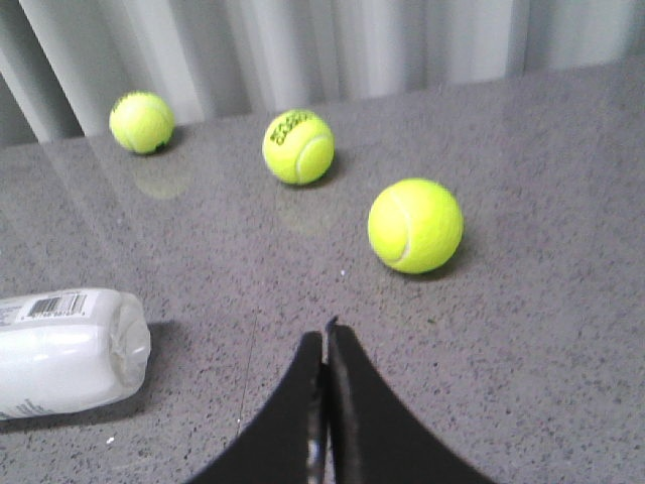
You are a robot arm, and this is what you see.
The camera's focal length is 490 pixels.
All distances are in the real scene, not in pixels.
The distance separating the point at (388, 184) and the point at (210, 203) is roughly 174 mm.
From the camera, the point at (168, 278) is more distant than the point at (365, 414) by 333 mm.
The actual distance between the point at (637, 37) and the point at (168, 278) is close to 609 mm.
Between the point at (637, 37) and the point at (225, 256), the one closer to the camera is the point at (225, 256).
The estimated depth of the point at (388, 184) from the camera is 468 mm.
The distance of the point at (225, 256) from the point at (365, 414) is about 354 mm.
